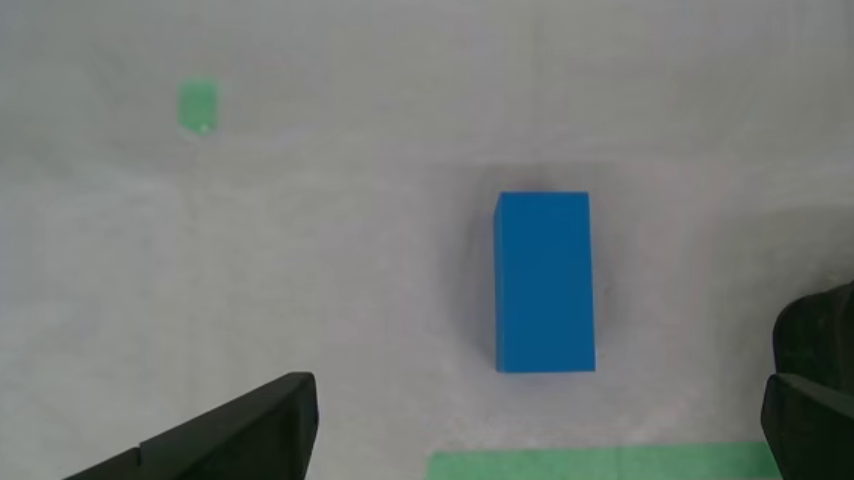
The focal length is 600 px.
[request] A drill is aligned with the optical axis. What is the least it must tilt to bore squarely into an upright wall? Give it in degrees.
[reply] 79
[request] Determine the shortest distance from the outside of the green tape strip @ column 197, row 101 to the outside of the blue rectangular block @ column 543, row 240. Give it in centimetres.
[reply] 14.6
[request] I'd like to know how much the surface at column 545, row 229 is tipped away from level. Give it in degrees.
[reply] 1
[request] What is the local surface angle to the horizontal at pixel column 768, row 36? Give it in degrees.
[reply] 0
